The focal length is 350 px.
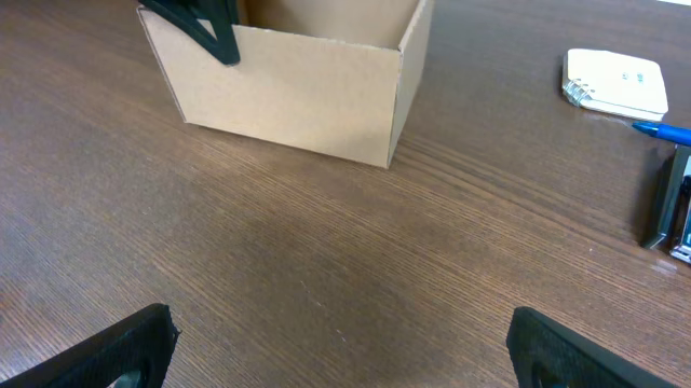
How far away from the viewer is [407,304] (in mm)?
214

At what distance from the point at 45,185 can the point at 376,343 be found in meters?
0.30

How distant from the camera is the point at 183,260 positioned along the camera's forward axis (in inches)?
9.48

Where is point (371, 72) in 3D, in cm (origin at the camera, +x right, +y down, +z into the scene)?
(1.8, -7.5, 21.8)

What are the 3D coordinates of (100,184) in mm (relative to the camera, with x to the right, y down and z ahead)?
(-201, -7, 289)

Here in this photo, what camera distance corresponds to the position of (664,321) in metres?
0.20

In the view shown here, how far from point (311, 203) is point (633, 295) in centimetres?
21.4

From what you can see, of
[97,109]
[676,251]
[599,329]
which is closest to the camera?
[599,329]

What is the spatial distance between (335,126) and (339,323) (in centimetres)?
14.0

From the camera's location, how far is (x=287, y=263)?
23.5cm

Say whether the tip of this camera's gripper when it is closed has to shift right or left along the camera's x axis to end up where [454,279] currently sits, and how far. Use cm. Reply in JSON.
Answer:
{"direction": "right", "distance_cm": 7.1}

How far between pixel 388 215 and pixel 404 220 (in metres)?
0.01

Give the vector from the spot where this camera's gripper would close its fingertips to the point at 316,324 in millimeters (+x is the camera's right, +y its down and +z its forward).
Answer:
(-15, 44, 114)

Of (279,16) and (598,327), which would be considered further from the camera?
(279,16)

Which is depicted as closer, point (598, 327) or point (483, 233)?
point (598, 327)

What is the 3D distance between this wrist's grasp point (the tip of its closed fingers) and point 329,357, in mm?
118

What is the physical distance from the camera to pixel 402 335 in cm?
20.2

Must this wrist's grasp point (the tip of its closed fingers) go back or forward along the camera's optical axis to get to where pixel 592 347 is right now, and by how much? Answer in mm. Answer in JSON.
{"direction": "back", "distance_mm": 25}

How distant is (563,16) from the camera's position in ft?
1.41

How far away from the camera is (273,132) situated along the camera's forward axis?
0.29 metres

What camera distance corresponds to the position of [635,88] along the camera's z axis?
313mm

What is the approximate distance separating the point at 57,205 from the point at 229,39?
196 mm

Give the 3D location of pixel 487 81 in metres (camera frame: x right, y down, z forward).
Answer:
(0.147, -0.113, 0.353)

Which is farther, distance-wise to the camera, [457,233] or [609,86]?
[609,86]

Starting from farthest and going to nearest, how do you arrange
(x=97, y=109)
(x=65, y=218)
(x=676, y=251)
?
(x=97, y=109), (x=65, y=218), (x=676, y=251)

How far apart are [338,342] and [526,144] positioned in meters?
0.22

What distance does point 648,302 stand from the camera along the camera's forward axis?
20.7cm
